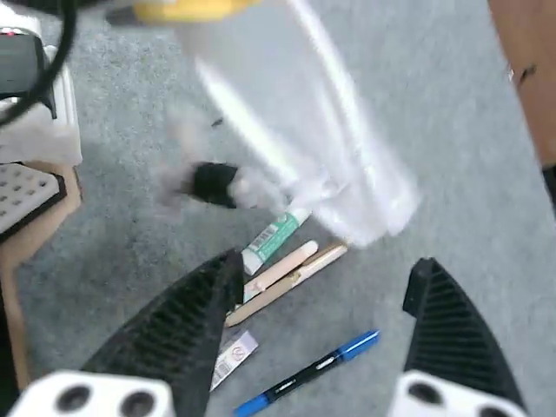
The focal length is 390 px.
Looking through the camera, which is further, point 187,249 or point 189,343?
point 187,249

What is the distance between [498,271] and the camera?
1.356 ft

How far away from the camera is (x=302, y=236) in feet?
1.139

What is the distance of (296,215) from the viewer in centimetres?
34.8

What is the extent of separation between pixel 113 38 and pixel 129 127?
0.076 m

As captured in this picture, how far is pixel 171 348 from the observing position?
0.292 feet

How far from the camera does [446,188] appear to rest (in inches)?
16.13

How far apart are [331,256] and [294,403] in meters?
0.124

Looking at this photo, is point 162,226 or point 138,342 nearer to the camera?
point 138,342

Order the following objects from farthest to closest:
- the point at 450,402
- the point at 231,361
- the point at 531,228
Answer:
1. the point at 531,228
2. the point at 231,361
3. the point at 450,402

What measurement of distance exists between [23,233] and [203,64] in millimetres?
218

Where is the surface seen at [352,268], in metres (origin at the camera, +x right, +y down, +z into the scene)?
(0.062, 0.054, 0.359)

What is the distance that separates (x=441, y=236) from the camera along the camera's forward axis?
0.397 metres

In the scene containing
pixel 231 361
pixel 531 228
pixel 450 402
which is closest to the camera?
pixel 450 402

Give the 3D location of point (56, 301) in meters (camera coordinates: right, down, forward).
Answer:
(-0.162, 0.066, 0.280)

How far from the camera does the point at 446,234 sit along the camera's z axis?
39.9 centimetres

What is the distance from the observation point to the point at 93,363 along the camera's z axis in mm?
81

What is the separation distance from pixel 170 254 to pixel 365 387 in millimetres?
204

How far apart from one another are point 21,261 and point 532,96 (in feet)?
4.286

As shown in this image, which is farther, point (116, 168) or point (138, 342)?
point (116, 168)

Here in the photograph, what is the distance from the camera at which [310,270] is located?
1.106 ft

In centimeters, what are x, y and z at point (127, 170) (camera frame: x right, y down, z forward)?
(-12.4, -3.0, 30.9)

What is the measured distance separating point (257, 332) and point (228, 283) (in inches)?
8.50
